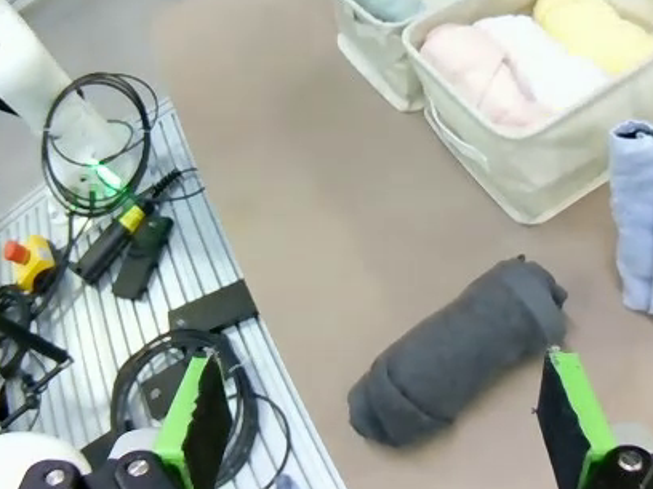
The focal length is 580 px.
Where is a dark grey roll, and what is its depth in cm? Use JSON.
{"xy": [501, 323], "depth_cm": 46.2}
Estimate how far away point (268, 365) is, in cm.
73.5
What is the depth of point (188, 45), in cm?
95.7
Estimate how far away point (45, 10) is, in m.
3.445
